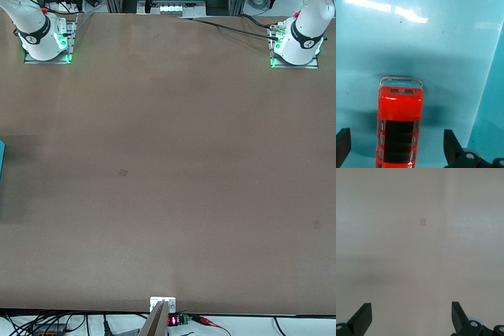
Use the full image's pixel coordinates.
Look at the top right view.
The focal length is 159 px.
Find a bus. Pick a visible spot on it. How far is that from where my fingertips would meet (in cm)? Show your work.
Where the fingertips would meet: pixel (398, 133), depth ~ 16.4 cm
Bus: pixel (400, 116), depth ~ 15.6 cm
Forward = object depth - fingertip depth = 15.6 - 16.4 = -0.8 cm
Right of the fingertips ~ 0.2 cm
Down from the fingertips ~ -2.0 cm
Distance = sqrt(forward**2 + right**2 + down**2) = sqrt((-0.8)**2 + 0.2**2 + (-2.0)**2) = 2.2 cm
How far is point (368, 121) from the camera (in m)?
0.22
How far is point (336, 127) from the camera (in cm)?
21.5
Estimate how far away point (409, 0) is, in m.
0.18
